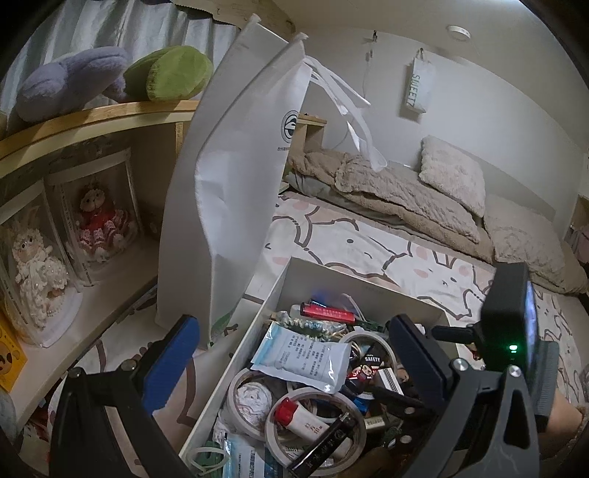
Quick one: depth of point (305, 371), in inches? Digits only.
7.9
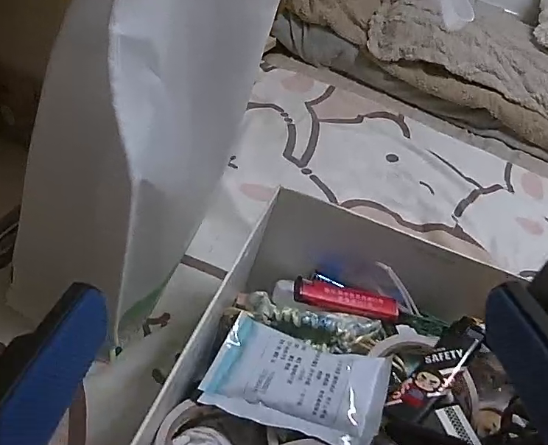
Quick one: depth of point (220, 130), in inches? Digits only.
11.4
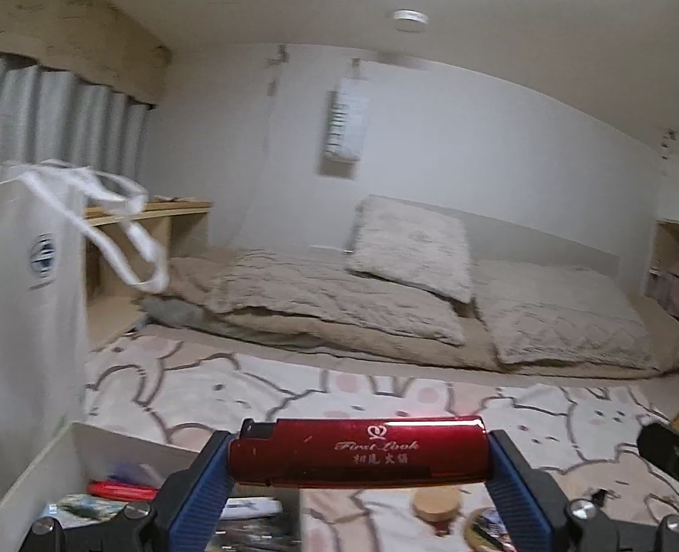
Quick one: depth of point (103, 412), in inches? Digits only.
18.4
